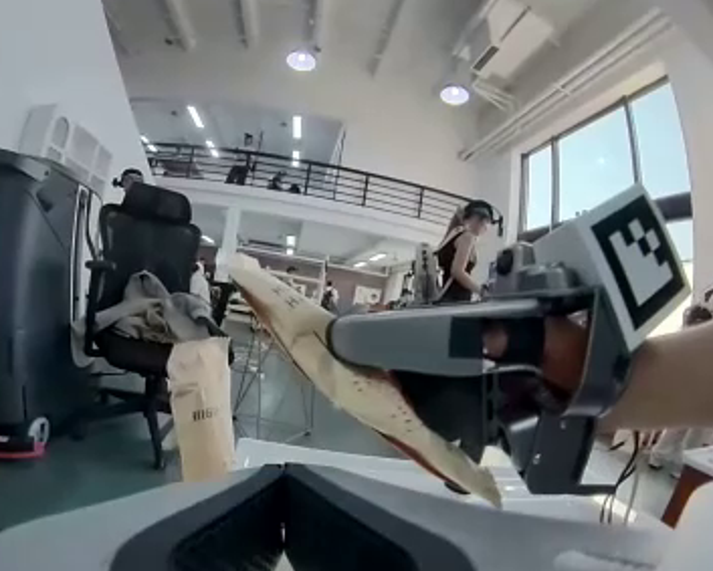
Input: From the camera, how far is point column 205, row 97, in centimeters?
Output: 535.8 cm
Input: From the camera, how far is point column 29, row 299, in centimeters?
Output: 62.8 cm
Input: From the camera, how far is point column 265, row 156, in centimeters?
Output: 607.9 cm
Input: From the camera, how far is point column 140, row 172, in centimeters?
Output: 221.6 cm
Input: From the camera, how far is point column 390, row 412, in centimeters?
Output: 15.0 cm
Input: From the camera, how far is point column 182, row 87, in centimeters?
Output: 520.7 cm
